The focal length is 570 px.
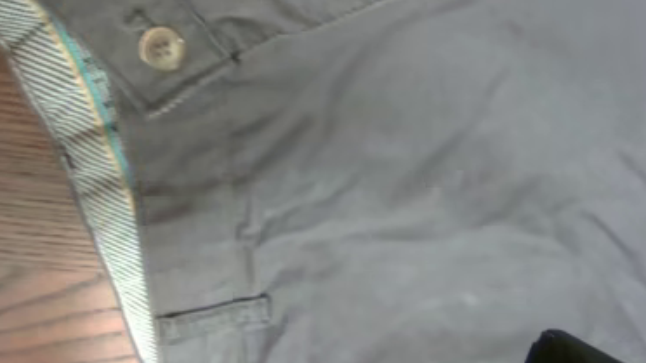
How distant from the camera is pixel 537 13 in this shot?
0.234 m

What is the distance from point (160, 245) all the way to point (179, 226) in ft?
0.039

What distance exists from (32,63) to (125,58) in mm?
33

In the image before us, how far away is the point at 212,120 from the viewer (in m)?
0.214

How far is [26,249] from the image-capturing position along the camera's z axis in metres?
0.217

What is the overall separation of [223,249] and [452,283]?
4.50 inches

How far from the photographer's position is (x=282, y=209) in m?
0.239

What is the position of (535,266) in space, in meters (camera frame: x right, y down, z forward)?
(0.103, 0.041, 0.290)

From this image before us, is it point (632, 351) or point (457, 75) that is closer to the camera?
point (457, 75)

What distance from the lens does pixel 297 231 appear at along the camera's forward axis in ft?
0.808

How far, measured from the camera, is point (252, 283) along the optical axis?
9.86 inches

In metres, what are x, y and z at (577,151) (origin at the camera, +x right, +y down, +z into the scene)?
(0.114, -0.014, 0.268)

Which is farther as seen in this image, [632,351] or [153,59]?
[632,351]

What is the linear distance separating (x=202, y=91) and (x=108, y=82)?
0.034m

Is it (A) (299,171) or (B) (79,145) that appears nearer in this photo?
(B) (79,145)

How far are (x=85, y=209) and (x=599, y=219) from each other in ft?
0.781

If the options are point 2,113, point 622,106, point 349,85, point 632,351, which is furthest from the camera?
point 632,351

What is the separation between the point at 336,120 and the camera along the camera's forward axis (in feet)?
0.748

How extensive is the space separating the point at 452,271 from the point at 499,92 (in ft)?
0.290

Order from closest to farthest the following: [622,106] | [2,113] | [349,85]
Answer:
[2,113] < [349,85] < [622,106]

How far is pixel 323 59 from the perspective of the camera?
21.6 centimetres

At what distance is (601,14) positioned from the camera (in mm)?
242

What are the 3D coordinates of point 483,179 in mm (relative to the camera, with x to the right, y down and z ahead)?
(70, -1, 260)
